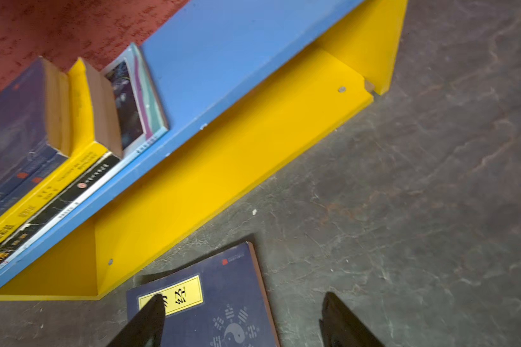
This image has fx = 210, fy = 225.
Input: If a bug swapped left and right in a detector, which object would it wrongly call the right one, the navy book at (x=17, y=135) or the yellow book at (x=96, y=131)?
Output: The navy book.
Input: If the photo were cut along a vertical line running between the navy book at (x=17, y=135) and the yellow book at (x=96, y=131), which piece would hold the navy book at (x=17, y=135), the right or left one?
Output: Left.
